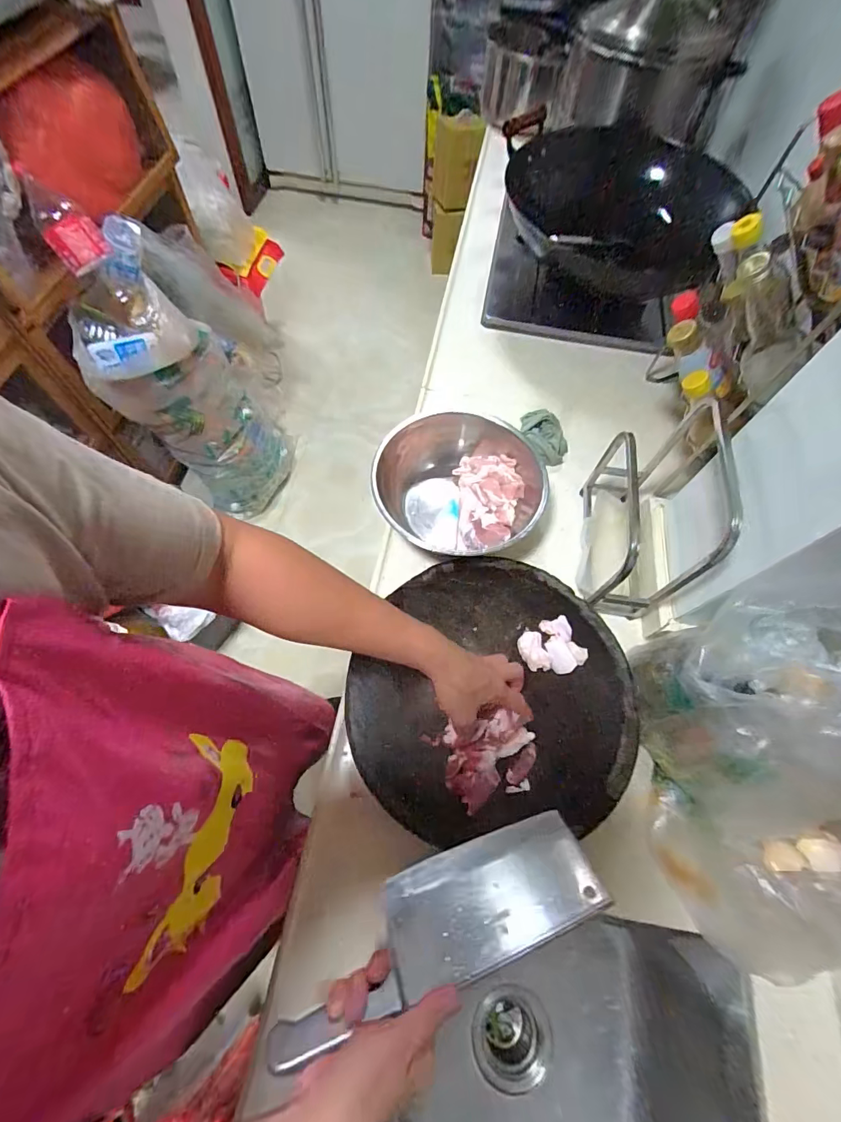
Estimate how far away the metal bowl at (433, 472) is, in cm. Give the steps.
Opposite edges: (370, 484), (548, 484)
Real span ≈ 28.6 cm
Span in pixels = 548 - 370 = 178 px
Focal length ≈ 440 px
Depth = focal length · real span / span in pixels = 440 · 28.6 / 178 = 70.7 cm
